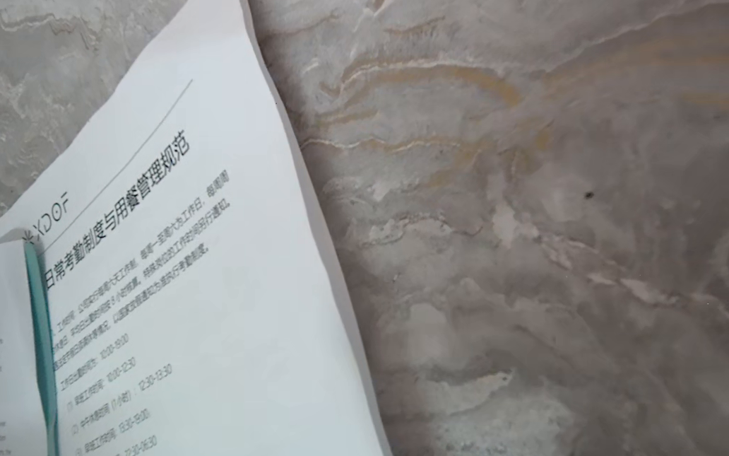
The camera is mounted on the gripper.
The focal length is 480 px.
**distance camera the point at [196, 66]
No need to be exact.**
Approximately 17 centimeters.

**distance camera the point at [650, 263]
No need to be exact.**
Approximately 10 centimeters.

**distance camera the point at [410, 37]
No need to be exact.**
Approximately 13 centimeters.

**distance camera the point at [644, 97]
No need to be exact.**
Approximately 10 centimeters.

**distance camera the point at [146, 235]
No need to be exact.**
Approximately 19 centimeters.

